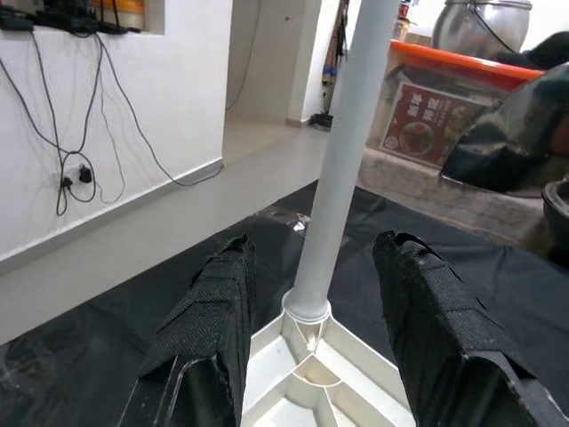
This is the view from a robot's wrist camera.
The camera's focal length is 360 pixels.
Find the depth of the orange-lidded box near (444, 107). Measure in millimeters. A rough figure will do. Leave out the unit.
903
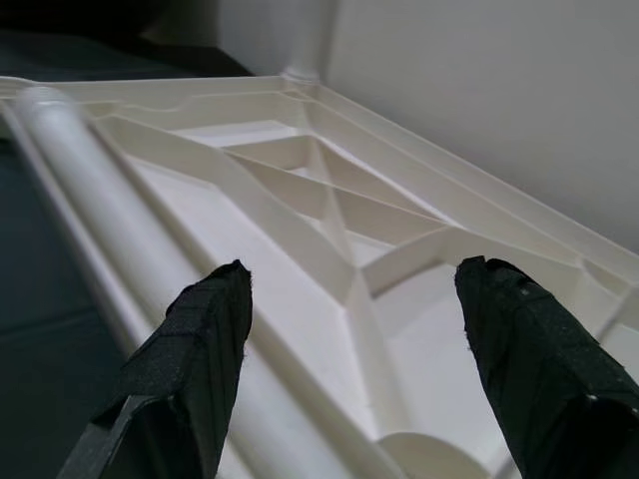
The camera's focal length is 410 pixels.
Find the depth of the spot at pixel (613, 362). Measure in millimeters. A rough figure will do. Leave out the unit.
63
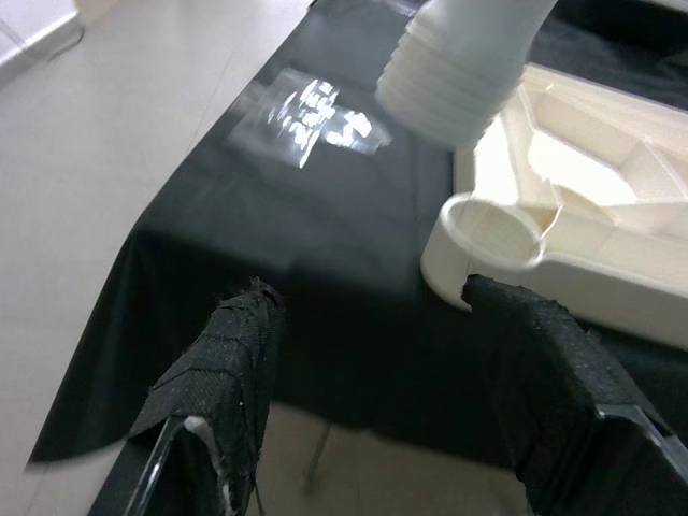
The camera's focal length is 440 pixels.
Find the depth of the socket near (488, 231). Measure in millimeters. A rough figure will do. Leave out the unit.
279
